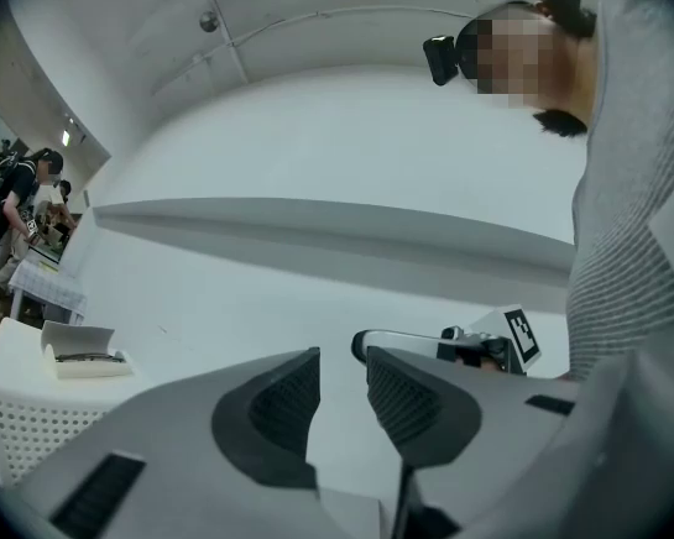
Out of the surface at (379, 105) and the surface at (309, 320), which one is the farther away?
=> surface at (379, 105)
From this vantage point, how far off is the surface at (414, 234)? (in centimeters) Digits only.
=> 48.3
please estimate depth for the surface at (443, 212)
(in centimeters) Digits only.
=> 38.2
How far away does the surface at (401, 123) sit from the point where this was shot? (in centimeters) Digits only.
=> 55.4
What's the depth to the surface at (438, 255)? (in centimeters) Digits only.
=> 50.2
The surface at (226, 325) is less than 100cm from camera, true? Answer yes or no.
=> yes
